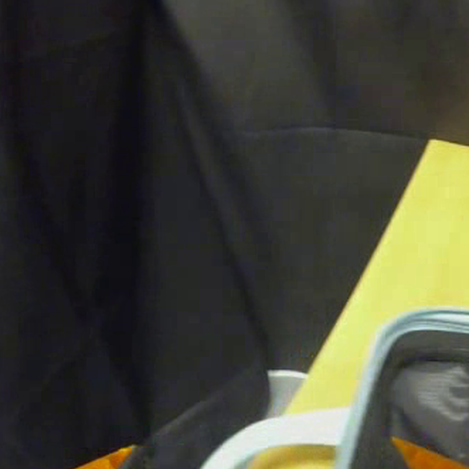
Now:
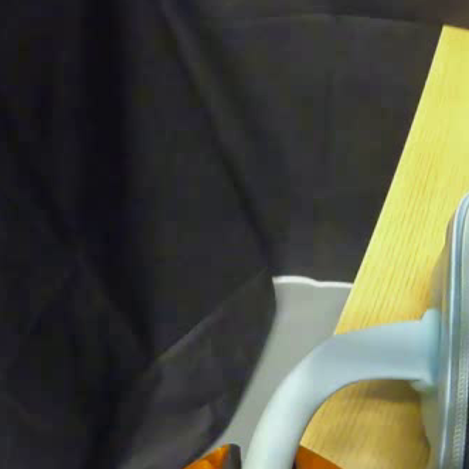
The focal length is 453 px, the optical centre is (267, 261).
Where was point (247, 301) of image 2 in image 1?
[242, 389]
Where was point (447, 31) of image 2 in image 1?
[431, 145]
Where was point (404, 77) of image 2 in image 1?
[388, 191]
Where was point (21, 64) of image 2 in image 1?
[60, 161]
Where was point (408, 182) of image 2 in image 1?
[366, 286]
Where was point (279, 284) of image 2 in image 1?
[274, 377]
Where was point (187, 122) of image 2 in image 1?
[199, 221]
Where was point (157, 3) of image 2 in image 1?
[180, 112]
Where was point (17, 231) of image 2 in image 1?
[41, 302]
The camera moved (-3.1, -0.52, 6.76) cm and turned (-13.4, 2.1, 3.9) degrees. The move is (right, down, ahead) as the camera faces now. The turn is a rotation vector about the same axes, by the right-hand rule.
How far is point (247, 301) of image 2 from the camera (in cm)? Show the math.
Match in image 1: (242, 389)
Lens distortion: too large to triangulate
Estimated depth ≈ 84.5 cm
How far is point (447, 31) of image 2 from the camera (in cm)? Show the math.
Match in image 1: (431, 145)
Lens distortion: too large to triangulate
Estimated depth ≈ 46.1 cm
